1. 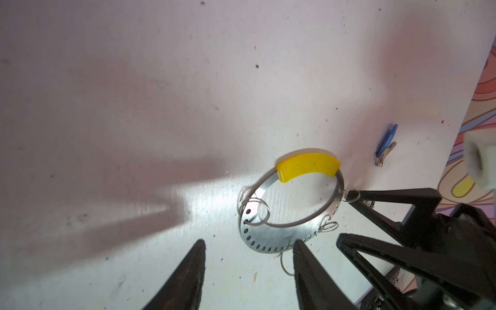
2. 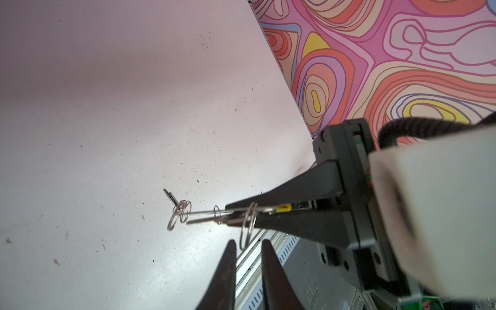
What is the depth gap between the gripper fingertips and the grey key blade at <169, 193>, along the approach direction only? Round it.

about 24 cm

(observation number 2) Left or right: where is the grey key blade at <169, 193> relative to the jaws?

left

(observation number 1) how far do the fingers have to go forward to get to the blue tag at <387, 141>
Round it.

about 14 cm

